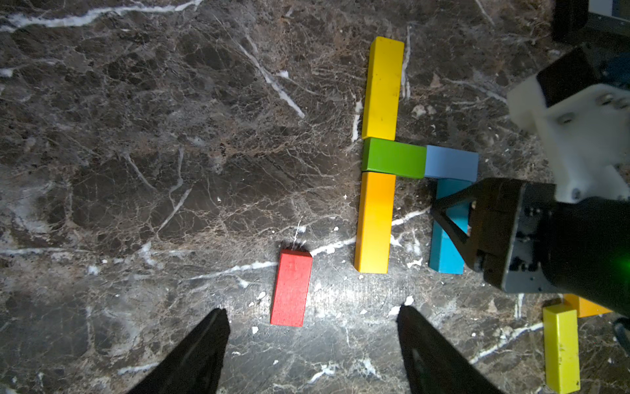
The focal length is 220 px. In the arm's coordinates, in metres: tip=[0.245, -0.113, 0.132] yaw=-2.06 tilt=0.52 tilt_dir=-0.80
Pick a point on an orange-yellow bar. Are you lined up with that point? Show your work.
Orange-yellow bar: pixel (375, 221)
Spot straight below the gripper: (289, 253)
Error right in the picture: about 0.083 m
Error up in the picture: about 0.026 m
Picture right, in the arm's axes = (cos(yaw), sin(yaw)) = (cos(-2.06), sin(-2.06)) = (-0.470, -0.883)
Picture up, in the arm's axes = (-sin(yaw), cos(yaw)) = (0.883, -0.470)
Move = error right * picture right + error up * picture up = 0.083 * (-0.470, -0.883) + 0.026 * (0.883, -0.470) = (-0.016, -0.086) m
Goal = tip + move = (0.245, -0.113) + (-0.016, -0.086) = (0.229, -0.199) m
Distance to move = sqrt((-0.016)^2 + (-0.086)^2) = 0.087 m
Lined up (within 0.02 m)? 0.087 >= 0.02, so no
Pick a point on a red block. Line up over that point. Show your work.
Red block: pixel (292, 287)
Spot straight below the gripper: (289, 253)
Error right in the picture: about 0.003 m
Error up in the picture: about -0.028 m
Picture right, in the arm's axes = (cos(yaw), sin(yaw)) = (cos(-2.06), sin(-2.06)) = (-0.470, -0.883)
Picture up, in the arm's axes = (-sin(yaw), cos(yaw)) = (0.883, -0.470)
Move = error right * picture right + error up * picture up = 0.003 * (-0.470, -0.883) + (-0.028) * (0.883, -0.470) = (-0.026, 0.011) m
Goal = tip + move = (0.245, -0.113) + (-0.026, 0.011) = (0.219, -0.102) m
Distance to move = sqrt((-0.026)^2 + 0.011^2) = 0.028 m
Lined up already (within 0.02 m)? 0.028 >= 0.02, so no
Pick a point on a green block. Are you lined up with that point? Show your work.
Green block: pixel (391, 159)
Spot straight below the gripper: (289, 253)
Error right in the picture: about 0.099 m
Error up in the picture: about 0.083 m
Picture right, in the arm's axes = (cos(yaw), sin(yaw)) = (cos(-2.06), sin(-2.06)) = (-0.470, -0.883)
Picture up, in the arm's axes = (-sin(yaw), cos(yaw)) = (0.883, -0.470)
Move = error right * picture right + error up * picture up = 0.099 * (-0.470, -0.883) + 0.083 * (0.883, -0.470) = (0.027, -0.126) m
Goal = tip + move = (0.245, -0.113) + (0.027, -0.126) = (0.272, -0.239) m
Distance to move = sqrt(0.027^2 + (-0.126)^2) = 0.129 m
Lined up (within 0.02 m)? 0.129 >= 0.02, so no
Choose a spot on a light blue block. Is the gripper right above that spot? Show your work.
Light blue block: pixel (450, 162)
Spot straight below the gripper: (289, 253)
Error right in the picture: about 0.162 m
Error up in the picture: about 0.081 m
Picture right, in the arm's axes = (cos(yaw), sin(yaw)) = (cos(-2.06), sin(-2.06)) = (-0.470, -0.883)
Picture up, in the arm's axes = (-sin(yaw), cos(yaw)) = (0.883, -0.470)
Move = error right * picture right + error up * picture up = 0.162 * (-0.470, -0.883) + 0.081 * (0.883, -0.470) = (-0.005, -0.181) m
Goal = tip + move = (0.245, -0.113) + (-0.005, -0.181) = (0.240, -0.294) m
Distance to move = sqrt((-0.005)^2 + (-0.181)^2) = 0.181 m
Lined up (within 0.02 m)? 0.181 >= 0.02, so no
